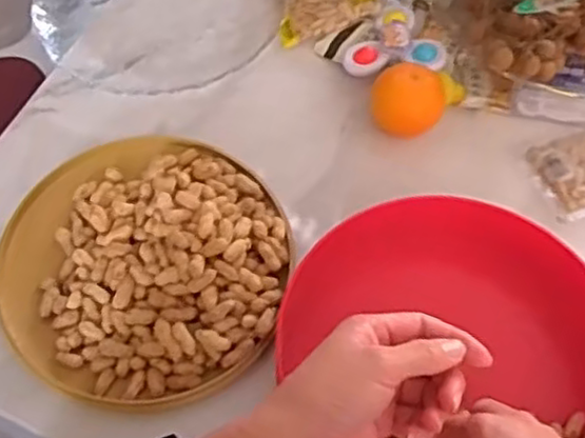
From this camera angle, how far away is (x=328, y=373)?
0.397 m

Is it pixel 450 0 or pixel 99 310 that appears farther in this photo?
pixel 450 0

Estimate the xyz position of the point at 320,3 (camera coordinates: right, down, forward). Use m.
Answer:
(0.027, -0.215, 0.738)

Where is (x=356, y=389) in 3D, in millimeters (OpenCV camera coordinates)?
(34, 92, 397)

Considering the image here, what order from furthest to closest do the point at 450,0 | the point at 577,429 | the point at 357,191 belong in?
the point at 450,0, the point at 357,191, the point at 577,429

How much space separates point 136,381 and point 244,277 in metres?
0.114

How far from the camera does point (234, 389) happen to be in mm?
551

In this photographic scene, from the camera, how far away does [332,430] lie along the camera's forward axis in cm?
39.2

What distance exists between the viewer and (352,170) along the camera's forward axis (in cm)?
66.4

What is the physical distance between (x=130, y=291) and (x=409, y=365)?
0.814 ft

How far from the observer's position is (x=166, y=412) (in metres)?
0.543

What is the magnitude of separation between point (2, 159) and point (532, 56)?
0.476m

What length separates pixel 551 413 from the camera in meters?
0.559

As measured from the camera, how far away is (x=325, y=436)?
391 mm

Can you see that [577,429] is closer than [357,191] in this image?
Yes

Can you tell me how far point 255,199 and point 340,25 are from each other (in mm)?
219

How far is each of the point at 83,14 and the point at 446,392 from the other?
54.3 centimetres

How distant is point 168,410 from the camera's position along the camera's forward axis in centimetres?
54.3

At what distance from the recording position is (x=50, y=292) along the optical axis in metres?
0.580

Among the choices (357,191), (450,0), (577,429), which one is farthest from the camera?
(450,0)

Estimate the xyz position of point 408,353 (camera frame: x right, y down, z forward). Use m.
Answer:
(0.065, 0.076, 0.416)

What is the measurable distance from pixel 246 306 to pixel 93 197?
17.3 cm
